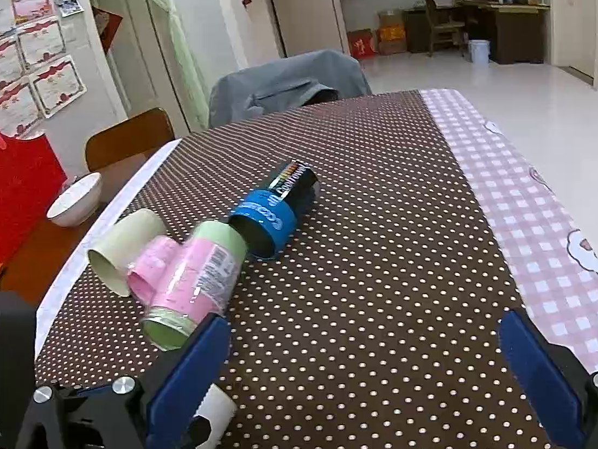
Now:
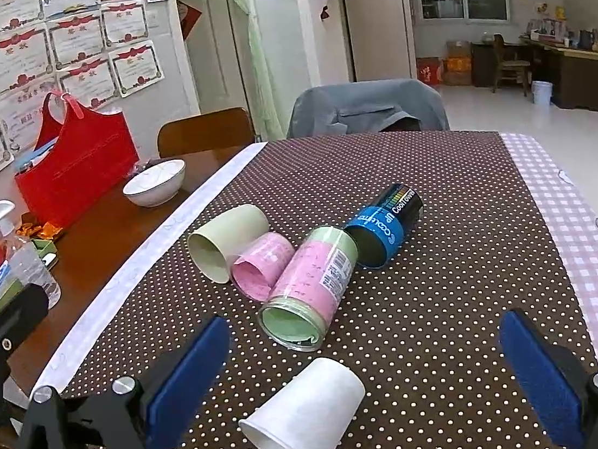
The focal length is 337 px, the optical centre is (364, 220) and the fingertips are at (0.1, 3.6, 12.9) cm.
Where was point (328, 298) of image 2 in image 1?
[203, 303]
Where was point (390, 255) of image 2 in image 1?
[283, 242]
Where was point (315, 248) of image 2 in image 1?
[193, 247]
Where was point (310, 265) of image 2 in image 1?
[185, 267]
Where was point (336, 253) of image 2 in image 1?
[214, 250]
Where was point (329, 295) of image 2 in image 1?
[205, 299]
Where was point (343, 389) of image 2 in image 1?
[213, 407]
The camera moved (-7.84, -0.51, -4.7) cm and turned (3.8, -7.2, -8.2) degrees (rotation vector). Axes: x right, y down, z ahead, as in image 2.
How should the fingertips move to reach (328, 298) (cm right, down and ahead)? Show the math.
Same point in image 1: (203, 303)
Lens distortion: too large to triangulate
Estimated depth ≈ 31.5 cm
Right of the camera ≈ -3.5 cm
Down from the camera ≈ 7.5 cm
Offset = (right, down, depth) − fingertips = (-3.5, 7.5, 31.5) − (0.1, 3.6, 12.9) = (-3.6, 3.9, 18.6) cm
Between the fingers? no
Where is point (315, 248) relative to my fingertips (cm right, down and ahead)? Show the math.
Same point in image 1: (193, 247)
Lens distortion: too large to triangulate
Estimated depth ≈ 35.5 cm
Right of the camera = (x − centre x) × depth ÷ focal length = (315 − 364) × 35.5 ÷ 337 = -5.2 cm
Down from the camera = (y − centre y) × depth ÷ focal length = (248 − 220) × 35.5 ÷ 337 = 2.9 cm
Offset = (right, down, depth) − fingertips = (-5.2, 2.9, 35.5) − (0.1, 3.6, 12.9) = (-5.3, -0.7, 22.6) cm
Between the fingers? no
